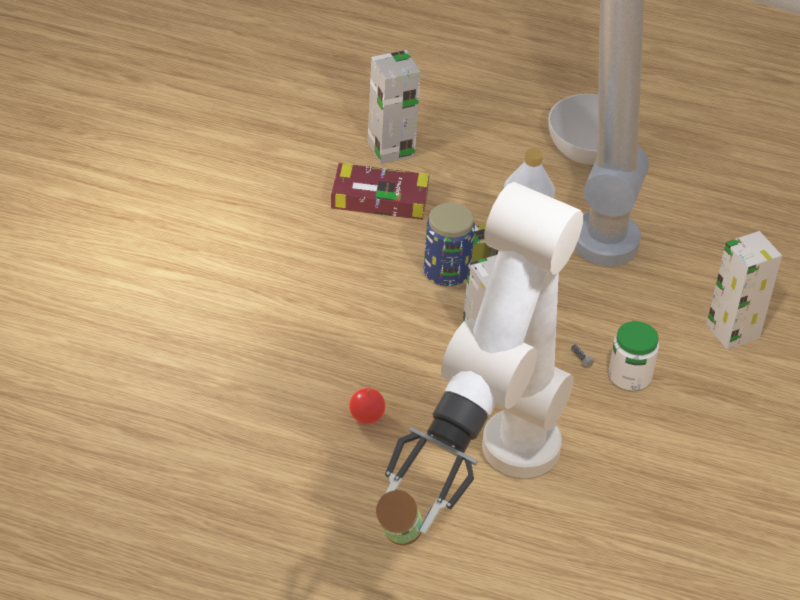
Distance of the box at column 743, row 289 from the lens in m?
3.13 m

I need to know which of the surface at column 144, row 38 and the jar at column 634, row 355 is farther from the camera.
the surface at column 144, row 38

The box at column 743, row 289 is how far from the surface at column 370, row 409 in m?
0.67 m

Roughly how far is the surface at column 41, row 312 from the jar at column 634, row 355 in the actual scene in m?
1.03 m

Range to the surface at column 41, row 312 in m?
3.22 m

